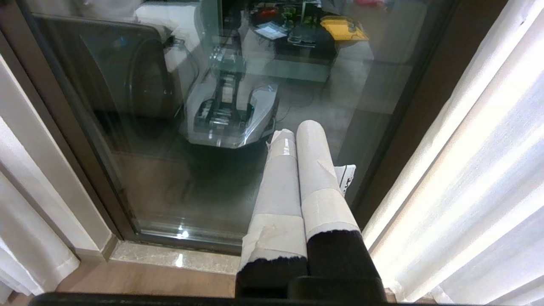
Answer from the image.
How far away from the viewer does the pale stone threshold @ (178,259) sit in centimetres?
119.7 cm
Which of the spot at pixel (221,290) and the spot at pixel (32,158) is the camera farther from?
the spot at pixel (221,290)
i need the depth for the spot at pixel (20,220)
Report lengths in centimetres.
81.9 cm
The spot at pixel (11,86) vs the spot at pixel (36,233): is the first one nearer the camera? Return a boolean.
true
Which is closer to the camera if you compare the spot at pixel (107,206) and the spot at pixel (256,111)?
the spot at pixel (256,111)
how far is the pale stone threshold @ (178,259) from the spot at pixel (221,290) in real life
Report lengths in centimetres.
24.2 cm
